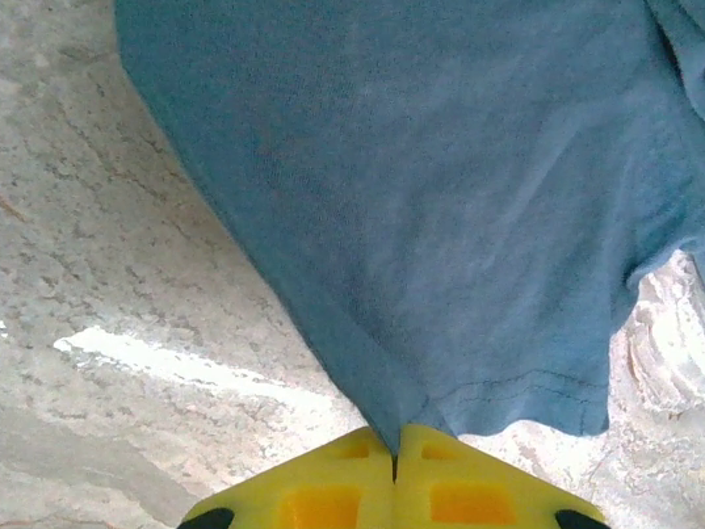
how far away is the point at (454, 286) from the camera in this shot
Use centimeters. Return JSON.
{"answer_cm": 14.5}
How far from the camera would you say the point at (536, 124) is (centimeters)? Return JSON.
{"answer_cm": 13.8}
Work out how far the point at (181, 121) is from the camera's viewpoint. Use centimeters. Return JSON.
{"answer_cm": 10.3}
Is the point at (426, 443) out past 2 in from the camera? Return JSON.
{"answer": true}
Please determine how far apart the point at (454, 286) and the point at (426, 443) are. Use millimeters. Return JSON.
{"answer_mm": 69}
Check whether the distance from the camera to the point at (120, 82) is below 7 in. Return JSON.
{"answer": true}
